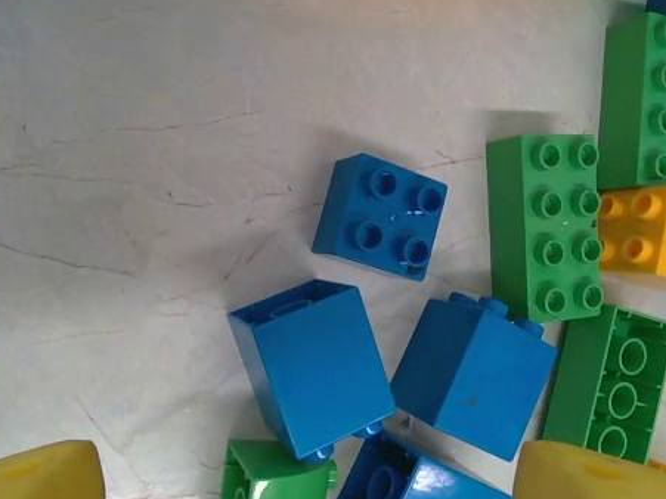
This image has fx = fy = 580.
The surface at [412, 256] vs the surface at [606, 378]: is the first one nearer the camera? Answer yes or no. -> yes
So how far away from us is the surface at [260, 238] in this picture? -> 0.180 m
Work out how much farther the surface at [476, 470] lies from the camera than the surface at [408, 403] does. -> 0.028 m
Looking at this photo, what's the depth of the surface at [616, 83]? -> 0.224 m
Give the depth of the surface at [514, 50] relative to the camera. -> 0.215 m
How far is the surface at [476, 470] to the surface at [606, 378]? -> 0.057 m
